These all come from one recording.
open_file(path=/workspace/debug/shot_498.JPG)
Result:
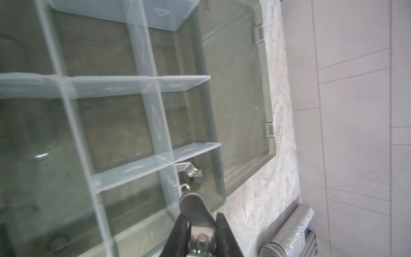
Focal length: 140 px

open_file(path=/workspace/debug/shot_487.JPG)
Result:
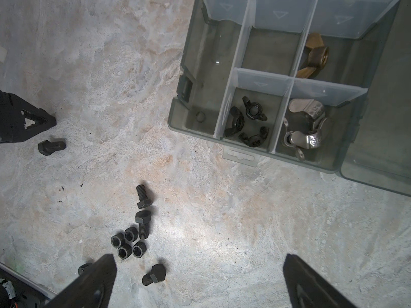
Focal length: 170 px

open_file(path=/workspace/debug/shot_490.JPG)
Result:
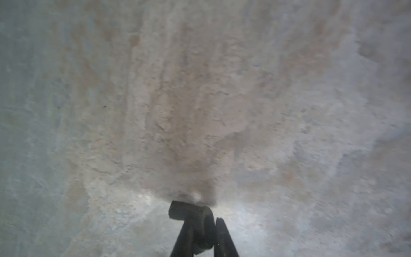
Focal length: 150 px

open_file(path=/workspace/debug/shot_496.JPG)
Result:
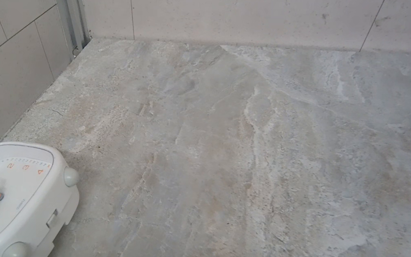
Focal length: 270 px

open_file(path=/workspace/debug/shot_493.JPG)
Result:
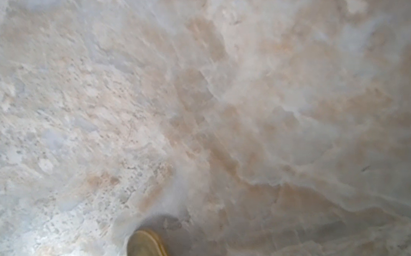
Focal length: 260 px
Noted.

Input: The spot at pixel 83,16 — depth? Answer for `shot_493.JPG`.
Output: 96 millimeters.
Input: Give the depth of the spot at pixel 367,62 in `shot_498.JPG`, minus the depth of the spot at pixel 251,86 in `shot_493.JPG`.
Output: 233 millimeters.
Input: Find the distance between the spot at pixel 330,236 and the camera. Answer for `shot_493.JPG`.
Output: 97 millimeters.
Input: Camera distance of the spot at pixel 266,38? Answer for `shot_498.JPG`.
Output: 334 millimeters.
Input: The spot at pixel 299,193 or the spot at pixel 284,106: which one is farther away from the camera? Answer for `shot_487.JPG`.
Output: The spot at pixel 299,193.
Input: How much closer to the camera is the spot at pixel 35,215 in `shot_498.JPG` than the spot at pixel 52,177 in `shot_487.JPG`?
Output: 214 millimeters.
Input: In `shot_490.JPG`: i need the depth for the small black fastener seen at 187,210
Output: 94 millimeters.
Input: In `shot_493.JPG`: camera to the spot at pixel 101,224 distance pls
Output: 97 millimeters.
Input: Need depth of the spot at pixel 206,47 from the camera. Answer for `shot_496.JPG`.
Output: 400 millimeters.
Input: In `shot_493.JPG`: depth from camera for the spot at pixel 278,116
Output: 97 millimeters.
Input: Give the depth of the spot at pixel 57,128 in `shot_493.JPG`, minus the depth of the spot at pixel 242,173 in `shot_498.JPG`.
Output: -184 millimeters.
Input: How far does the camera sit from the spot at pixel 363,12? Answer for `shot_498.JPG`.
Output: 318 millimeters.
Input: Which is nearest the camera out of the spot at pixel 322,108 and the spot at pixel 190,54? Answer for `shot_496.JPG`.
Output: The spot at pixel 322,108.
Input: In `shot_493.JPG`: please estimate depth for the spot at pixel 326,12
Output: 97 millimeters.
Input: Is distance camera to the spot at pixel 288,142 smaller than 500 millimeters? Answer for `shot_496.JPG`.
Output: Yes.
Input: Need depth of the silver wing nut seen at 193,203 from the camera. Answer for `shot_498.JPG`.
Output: 87 millimeters.
